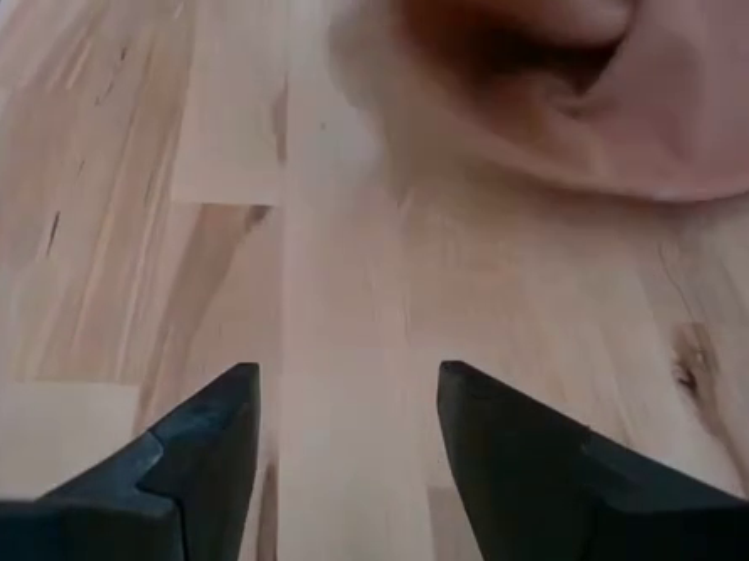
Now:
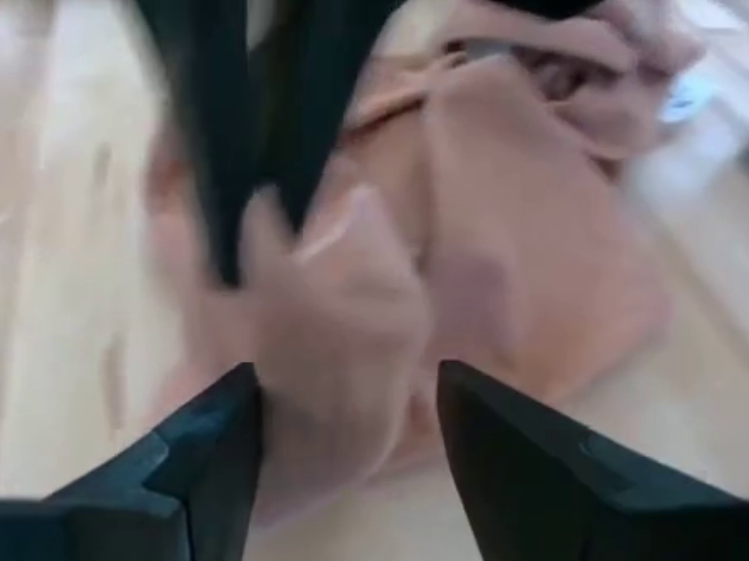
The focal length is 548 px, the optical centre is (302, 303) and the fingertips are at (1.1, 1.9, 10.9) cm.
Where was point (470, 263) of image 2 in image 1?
[664, 40]
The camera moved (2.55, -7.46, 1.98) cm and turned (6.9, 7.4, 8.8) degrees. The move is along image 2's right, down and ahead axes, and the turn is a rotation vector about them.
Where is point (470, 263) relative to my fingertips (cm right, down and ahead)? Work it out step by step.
In image 1: (664, 40)
Lens distortion: small
With the camera's turn undone = (664, 40) rotated by (-6.9, -7.4, -8.8) degrees = (522, 91)
Shift in y = 91 − 263 = -172 px
Pixels from centre = 91 − 303 = -212 px
Depth = (focal length × move down − pixels from centre × move ahead) / shift = (548 × (-7.46) − (-212) × 1.98) / (-172) = (-4088.08 − (-419.76)) / (-172) = -3668.32 / (-172) = 21.3 cm
Right of the camera = (x − centre x) × depth / focal length = (470 − 302) × 21.3 / 548 = 6.5 cm
Down from the camera = (y − centre y) × depth / focal length = (263 − 303) × 21.3 / 548 = -1.6 cm
Offset = (right, down, depth) − fingertips = (6.5, -1.6, 21.3) − (1.1, 1.9, 10.9) = (5.4, -3.5, 10.4) cm
Between the fingers? no
